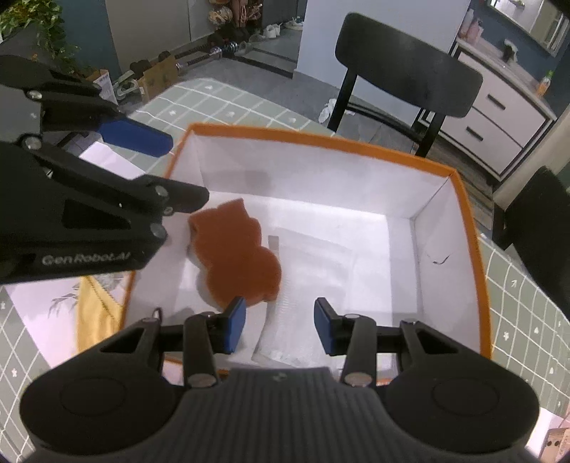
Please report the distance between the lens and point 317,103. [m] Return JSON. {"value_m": 1.590}
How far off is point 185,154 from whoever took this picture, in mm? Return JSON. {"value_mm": 233}
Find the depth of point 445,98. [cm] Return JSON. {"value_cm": 54.1}
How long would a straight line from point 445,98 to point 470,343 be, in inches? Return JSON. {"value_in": 25.6}
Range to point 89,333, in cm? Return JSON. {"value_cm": 23.3}
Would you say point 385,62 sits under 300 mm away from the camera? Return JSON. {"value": false}
